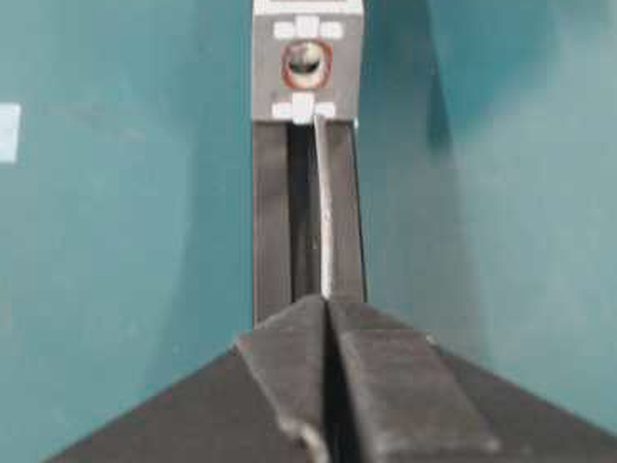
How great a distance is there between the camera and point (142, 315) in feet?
0.733

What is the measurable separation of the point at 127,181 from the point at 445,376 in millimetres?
150

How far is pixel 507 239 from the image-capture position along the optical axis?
24.3cm

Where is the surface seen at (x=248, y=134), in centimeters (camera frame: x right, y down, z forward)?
(-1.4, -2.3, 25.6)

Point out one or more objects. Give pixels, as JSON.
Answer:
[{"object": "wire", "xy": [323, 219]}]

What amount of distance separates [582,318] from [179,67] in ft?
0.372

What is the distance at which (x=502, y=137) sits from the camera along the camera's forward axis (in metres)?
0.262

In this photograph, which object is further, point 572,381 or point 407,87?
point 407,87

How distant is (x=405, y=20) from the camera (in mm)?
285

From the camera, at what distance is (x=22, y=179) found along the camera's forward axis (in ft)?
0.799

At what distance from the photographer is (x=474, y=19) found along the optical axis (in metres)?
0.287

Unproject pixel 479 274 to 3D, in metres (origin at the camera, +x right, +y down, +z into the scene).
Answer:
(0.037, 0.009, 0.236)

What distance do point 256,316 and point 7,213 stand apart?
0.080 m

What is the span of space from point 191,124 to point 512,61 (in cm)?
8.4

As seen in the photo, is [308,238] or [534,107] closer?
[308,238]

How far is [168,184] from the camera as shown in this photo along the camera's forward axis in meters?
0.245

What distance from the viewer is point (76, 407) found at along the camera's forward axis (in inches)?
8.26

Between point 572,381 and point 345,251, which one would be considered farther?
point 572,381
